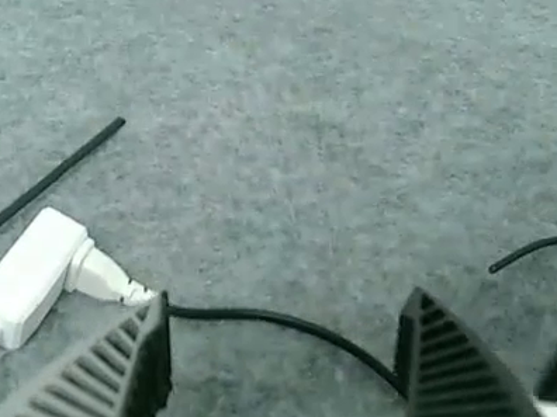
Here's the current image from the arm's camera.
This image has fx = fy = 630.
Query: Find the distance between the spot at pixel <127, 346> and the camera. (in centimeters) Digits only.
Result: 10.4
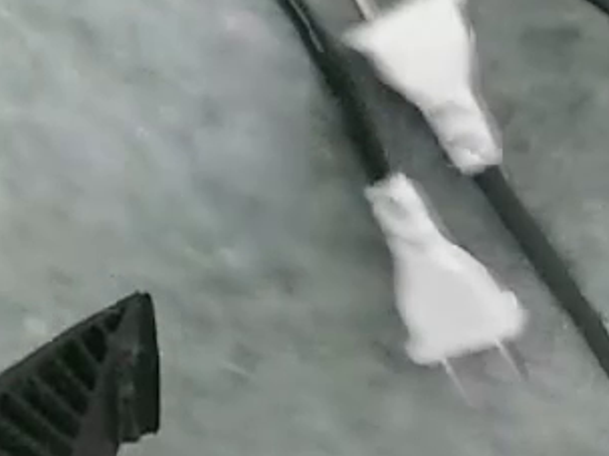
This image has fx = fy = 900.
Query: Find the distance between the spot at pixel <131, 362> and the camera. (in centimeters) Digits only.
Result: 11.5
